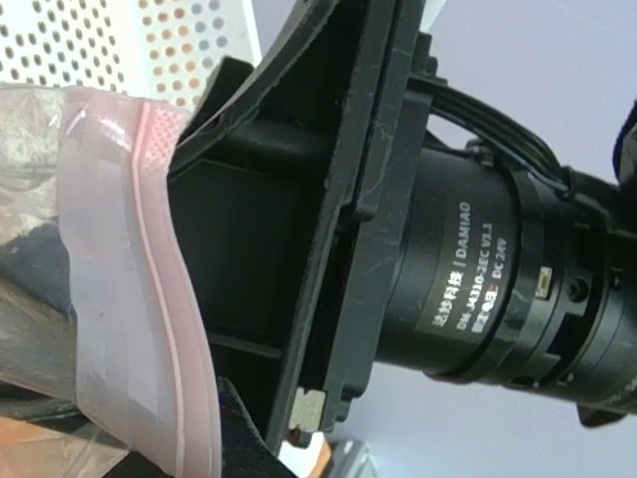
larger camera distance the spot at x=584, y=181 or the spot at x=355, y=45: the spot at x=584, y=181
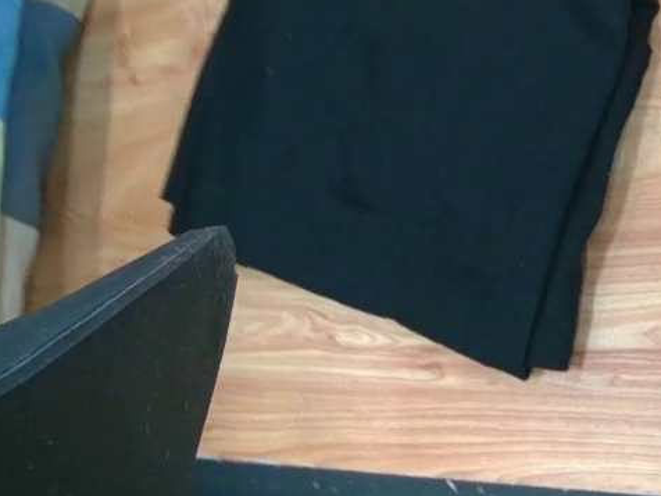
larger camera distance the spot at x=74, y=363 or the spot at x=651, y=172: the spot at x=651, y=172
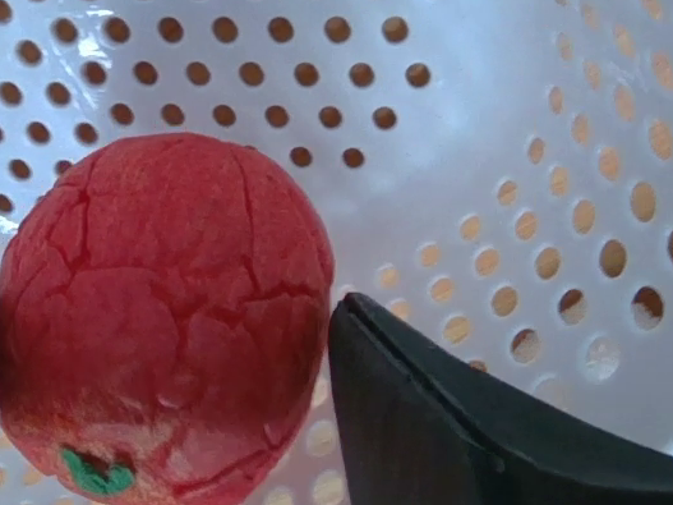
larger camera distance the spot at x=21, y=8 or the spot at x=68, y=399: the spot at x=21, y=8
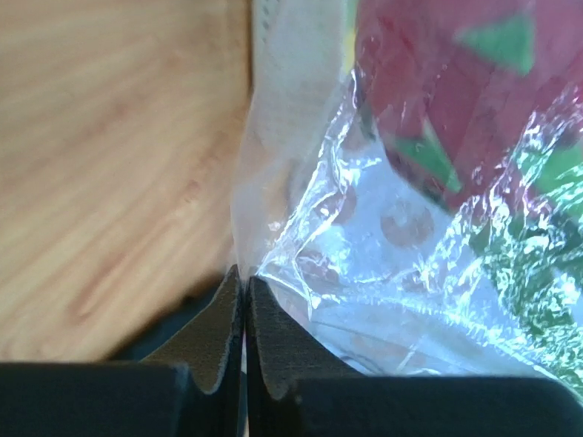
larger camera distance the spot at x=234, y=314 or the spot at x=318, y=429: the spot at x=234, y=314
